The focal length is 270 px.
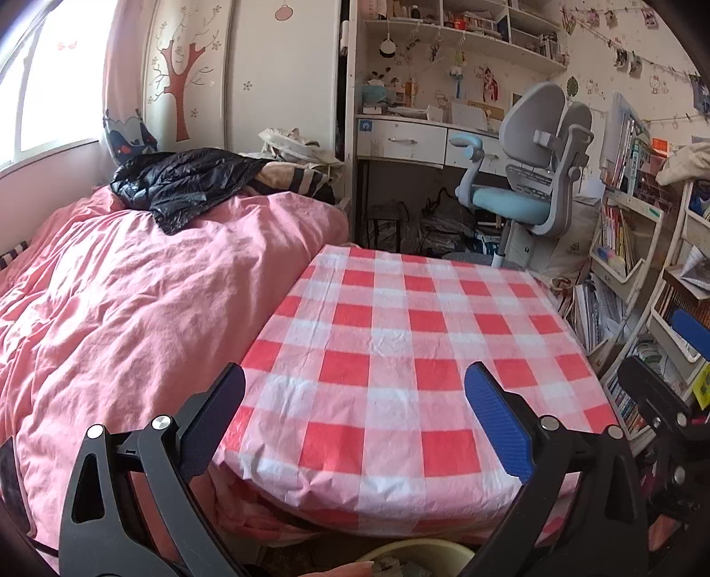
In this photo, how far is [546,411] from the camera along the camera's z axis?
245mm

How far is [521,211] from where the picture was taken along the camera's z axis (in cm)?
72.0

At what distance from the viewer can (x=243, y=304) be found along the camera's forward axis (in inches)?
14.72

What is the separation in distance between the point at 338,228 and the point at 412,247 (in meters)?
0.930

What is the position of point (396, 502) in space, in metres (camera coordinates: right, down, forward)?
(0.036, 0.180, 0.178)

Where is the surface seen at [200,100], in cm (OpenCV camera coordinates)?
(-79.0, -97.4, 100.2)

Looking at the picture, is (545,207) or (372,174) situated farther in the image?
(372,174)

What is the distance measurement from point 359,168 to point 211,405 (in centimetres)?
134.5

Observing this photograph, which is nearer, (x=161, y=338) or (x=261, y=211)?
(x=161, y=338)

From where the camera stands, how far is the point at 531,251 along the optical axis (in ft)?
3.520

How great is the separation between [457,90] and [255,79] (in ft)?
3.855

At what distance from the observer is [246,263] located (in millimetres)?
432

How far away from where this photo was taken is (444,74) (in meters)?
1.235

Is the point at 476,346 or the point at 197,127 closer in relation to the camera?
the point at 476,346

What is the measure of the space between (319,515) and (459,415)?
0.180m

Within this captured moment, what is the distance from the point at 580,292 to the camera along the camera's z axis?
2.584 feet

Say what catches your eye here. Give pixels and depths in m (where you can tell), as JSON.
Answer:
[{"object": "pink duvet", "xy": [132, 301], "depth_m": 0.297}, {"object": "red-and-white checked cloth", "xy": [400, 346], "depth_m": 0.355}, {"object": "black jacket", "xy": [187, 181], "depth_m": 0.689}, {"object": "yellow trash bin", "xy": [417, 554]}]

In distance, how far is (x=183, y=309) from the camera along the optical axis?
1.017 feet
